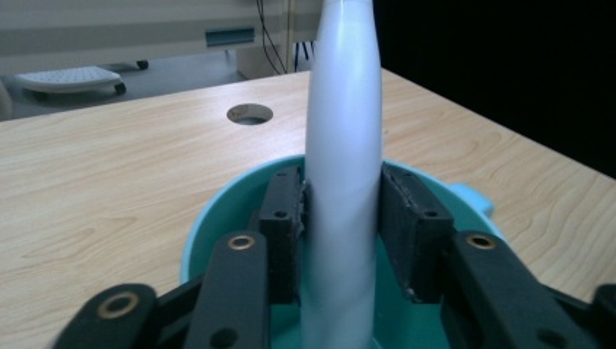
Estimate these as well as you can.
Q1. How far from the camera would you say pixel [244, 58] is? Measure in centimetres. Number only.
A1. 189.7

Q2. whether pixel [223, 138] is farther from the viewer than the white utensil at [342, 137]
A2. yep

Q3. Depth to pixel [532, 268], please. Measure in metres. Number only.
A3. 0.207

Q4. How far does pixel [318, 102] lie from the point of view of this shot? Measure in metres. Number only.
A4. 0.096

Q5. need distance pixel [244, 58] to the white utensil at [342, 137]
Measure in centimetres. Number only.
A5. 196.9

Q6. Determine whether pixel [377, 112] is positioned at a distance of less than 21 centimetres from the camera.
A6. yep

